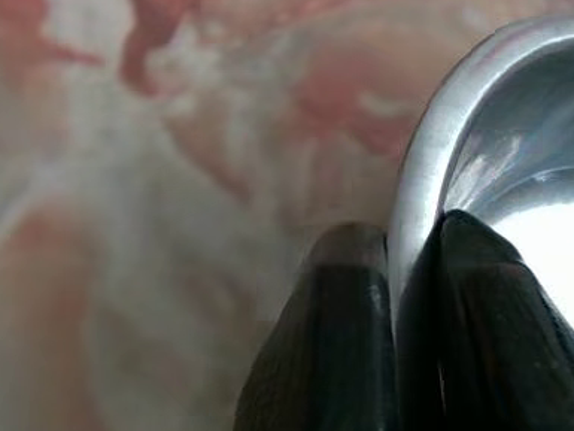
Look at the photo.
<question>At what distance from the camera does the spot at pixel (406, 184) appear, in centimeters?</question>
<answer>8.7</answer>
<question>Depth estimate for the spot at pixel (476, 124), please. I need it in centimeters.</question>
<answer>10.3</answer>
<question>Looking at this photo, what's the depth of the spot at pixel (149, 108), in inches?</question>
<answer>5.7</answer>
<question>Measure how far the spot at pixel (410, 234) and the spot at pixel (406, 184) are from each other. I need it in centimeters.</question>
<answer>0.9</answer>
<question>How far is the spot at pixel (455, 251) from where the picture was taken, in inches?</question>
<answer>2.9</answer>
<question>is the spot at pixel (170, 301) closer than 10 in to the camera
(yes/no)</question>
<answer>Yes</answer>
